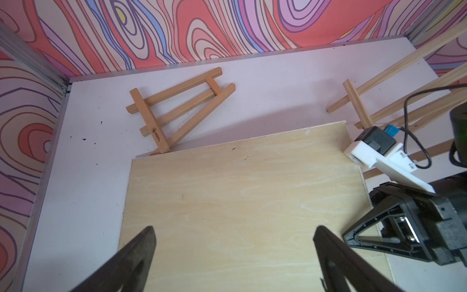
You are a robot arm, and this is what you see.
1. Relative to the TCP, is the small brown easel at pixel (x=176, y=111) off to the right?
no
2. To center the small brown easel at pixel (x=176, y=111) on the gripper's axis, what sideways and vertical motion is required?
left 15.3 centimeters and down 3.7 centimeters
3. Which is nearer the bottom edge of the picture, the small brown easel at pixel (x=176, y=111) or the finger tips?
the finger tips
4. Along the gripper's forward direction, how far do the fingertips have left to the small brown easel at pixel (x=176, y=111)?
36.6 centimeters
